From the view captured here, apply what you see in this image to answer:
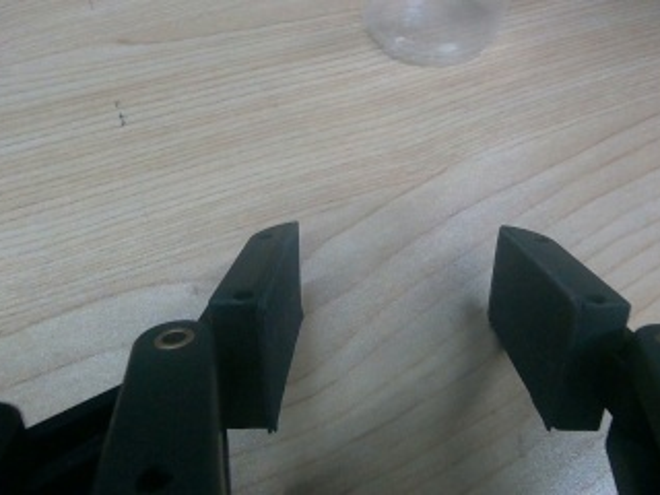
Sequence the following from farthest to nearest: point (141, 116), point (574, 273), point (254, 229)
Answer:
point (141, 116) → point (254, 229) → point (574, 273)

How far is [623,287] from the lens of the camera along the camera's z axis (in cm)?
10.9

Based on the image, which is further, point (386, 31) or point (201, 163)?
point (386, 31)

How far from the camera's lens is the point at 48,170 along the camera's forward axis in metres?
0.135

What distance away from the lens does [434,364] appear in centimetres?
10.2

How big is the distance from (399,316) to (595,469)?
0.052 meters

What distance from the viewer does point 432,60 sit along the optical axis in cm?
15.2

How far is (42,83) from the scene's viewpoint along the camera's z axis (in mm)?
152

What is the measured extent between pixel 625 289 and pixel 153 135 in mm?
140

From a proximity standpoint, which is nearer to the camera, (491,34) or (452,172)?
(452,172)

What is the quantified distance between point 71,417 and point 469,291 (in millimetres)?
86

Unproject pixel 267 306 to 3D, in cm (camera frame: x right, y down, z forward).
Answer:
(-1.0, 0.9, 7.2)

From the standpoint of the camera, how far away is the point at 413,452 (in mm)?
94

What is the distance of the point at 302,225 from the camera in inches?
4.80

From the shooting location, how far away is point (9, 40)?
0.164m

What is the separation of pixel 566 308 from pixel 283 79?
117 mm

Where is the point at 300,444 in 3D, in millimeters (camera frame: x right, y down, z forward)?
(-6, 42, 96)
